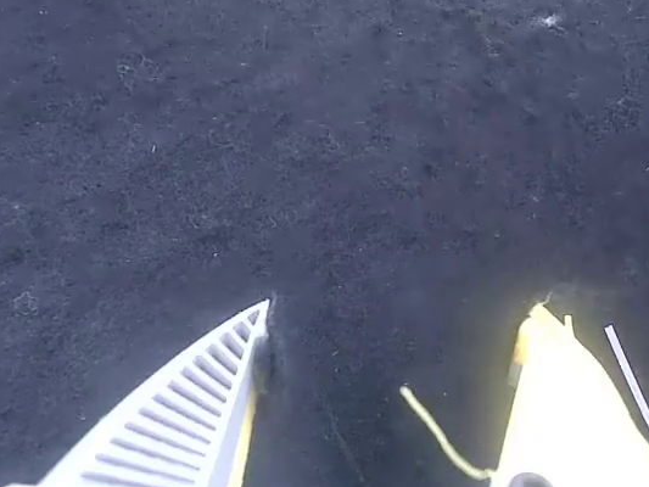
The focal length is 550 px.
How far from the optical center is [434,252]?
0.747ft

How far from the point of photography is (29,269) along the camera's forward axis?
198 millimetres

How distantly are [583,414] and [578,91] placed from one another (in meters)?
0.205

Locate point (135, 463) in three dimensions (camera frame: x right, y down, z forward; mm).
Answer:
(-29, 34, 86)

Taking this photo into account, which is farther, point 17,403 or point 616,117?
point 616,117

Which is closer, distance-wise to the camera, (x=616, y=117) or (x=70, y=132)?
(x=70, y=132)

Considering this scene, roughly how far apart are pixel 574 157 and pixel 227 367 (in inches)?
7.84

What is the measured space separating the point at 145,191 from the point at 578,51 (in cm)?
20.7

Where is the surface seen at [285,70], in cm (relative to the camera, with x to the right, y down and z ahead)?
(-1.6, -7.2, 23.0)

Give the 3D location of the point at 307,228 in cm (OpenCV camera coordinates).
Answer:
(-0.7, -0.6, 22.0)

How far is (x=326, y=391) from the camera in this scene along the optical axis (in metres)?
0.209

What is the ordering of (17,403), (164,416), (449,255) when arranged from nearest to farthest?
(164,416), (17,403), (449,255)

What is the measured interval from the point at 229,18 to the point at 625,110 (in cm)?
18.5

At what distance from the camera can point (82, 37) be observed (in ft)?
0.707

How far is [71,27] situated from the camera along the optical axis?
215 mm

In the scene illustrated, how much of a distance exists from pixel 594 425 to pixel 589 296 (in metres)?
0.163

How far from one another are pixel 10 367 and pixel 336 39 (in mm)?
178

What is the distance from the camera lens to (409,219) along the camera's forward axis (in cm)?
22.9

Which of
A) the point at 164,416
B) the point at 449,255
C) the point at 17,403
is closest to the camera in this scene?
the point at 164,416

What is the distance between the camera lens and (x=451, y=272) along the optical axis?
22.7cm

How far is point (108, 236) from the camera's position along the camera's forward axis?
0.670ft

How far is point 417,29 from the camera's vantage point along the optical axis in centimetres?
24.7

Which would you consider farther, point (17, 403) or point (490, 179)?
point (490, 179)
